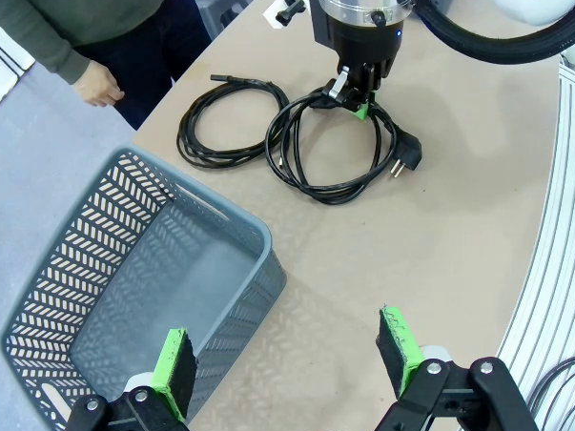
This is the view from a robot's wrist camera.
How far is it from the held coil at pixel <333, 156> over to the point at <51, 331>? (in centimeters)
44.0 centimeters
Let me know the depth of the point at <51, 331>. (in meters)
0.361 meters
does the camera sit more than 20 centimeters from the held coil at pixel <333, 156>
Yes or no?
yes
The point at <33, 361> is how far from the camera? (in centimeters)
32.1 centimeters
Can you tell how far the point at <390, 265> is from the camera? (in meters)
0.372 meters
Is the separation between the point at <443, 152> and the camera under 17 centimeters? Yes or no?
no
